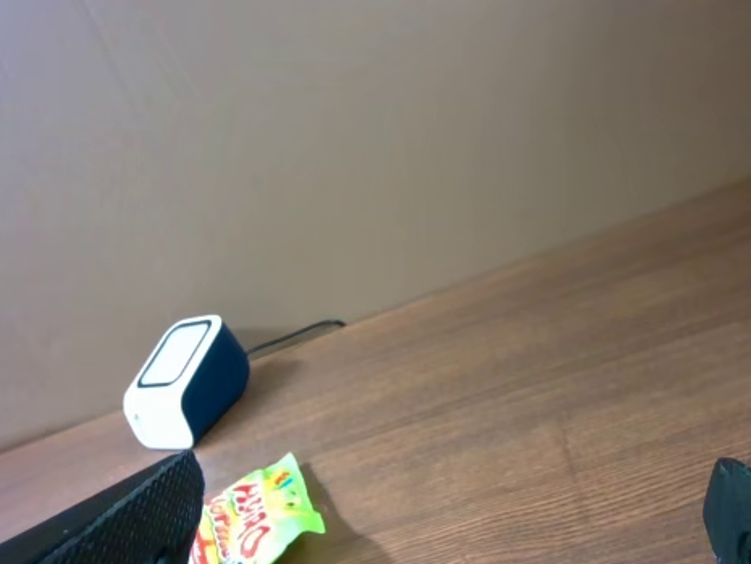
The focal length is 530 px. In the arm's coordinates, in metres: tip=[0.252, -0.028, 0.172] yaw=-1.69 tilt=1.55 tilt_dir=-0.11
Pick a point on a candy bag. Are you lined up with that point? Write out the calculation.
Candy bag: at (259, 514)
Going straight down, the gripper lands: below the image
Error right in the image ~ -0.191 m
Error up in the image ~ 0.175 m
Image right, in the arm's axes = (cos(yaw), sin(yaw)) = (cos(-1.69), sin(-1.69)) = (-0.119, -0.993)
Image up, in the arm's axes = (-sin(yaw), cos(yaw)) = (0.993, -0.119)
Move = error right * image right + error up * image up = -0.191 * (-0.119, -0.993) + 0.175 * (0.993, -0.119) = (0.197, 0.169) m
Target = tip + move = (0.252, -0.028) + (0.197, 0.169) = (0.449, 0.141) m
Distance to move = sqrt(0.197**2 + 0.169**2) = 0.260 m
Lined up (within 0.02 m)? 0.260 >= 0.02, so no
